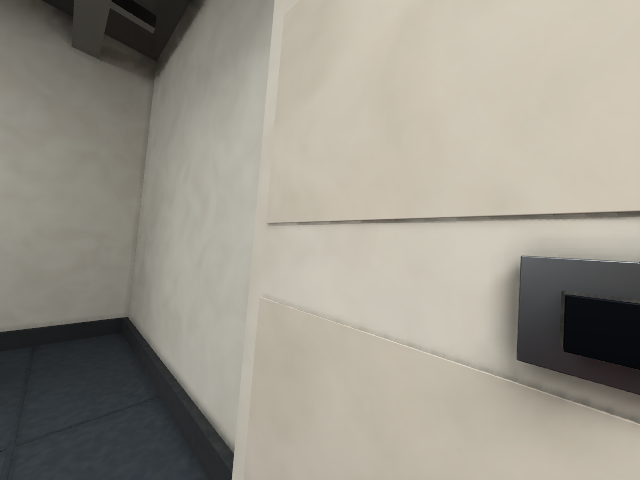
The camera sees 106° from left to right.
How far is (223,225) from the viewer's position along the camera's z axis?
1363 millimetres

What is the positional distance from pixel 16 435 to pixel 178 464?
914mm

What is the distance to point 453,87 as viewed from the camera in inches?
16.97

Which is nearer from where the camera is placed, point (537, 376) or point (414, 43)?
point (537, 376)

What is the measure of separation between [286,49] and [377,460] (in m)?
1.132

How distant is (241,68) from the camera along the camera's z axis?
137.4 centimetres

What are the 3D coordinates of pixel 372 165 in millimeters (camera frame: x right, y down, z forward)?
(116, -165, 532)

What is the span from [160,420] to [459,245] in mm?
1932

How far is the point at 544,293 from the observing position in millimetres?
306

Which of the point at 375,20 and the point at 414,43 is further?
the point at 375,20

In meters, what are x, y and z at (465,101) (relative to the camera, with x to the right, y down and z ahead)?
(0.252, -0.240, 0.416)

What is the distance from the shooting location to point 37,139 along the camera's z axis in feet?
7.439

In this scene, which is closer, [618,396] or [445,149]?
[618,396]

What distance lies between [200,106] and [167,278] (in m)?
1.363

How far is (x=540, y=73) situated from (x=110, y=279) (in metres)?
3.605

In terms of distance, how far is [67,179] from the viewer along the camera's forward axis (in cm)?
241.8

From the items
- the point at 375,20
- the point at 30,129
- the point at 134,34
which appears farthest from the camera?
the point at 134,34

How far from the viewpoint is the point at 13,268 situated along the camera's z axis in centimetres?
218.6

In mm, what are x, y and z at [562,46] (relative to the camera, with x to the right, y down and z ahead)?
(341, -272, 338)

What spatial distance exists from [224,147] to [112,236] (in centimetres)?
220.7

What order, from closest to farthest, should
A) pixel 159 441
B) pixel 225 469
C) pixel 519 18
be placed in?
1. pixel 519 18
2. pixel 225 469
3. pixel 159 441

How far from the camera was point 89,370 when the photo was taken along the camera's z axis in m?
1.926

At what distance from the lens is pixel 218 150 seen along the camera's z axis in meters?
1.493
